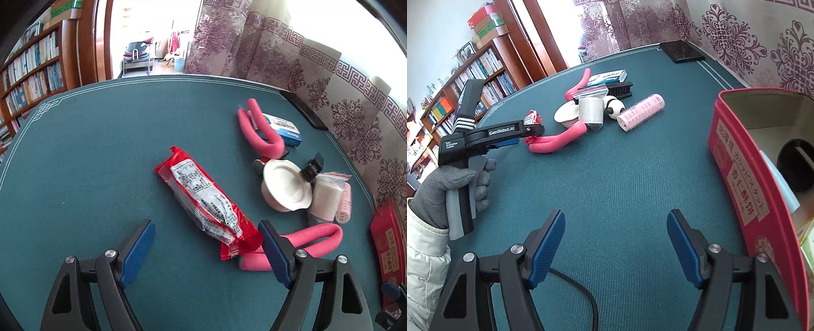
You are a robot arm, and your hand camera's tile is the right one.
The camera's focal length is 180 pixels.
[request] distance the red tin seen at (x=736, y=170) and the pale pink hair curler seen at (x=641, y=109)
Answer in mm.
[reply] 152 mm
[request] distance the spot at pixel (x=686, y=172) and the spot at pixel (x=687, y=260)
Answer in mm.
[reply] 119 mm
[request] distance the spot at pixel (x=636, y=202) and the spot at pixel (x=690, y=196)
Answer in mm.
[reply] 54 mm
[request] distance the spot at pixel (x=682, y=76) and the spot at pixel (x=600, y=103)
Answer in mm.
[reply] 182 mm
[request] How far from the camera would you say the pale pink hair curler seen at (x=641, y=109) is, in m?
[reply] 0.234 m
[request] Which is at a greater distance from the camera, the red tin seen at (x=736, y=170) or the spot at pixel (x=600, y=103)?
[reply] the spot at pixel (x=600, y=103)
